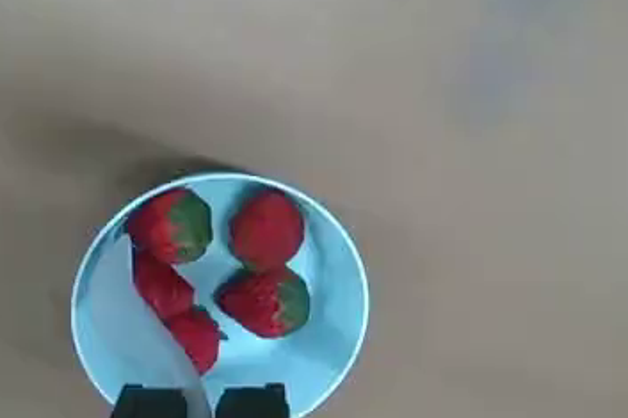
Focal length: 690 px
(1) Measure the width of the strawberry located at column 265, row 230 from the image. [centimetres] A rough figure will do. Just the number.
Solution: 3
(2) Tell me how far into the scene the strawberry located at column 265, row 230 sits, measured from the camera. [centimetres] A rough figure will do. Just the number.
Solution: 28
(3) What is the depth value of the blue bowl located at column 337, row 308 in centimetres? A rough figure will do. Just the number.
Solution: 30
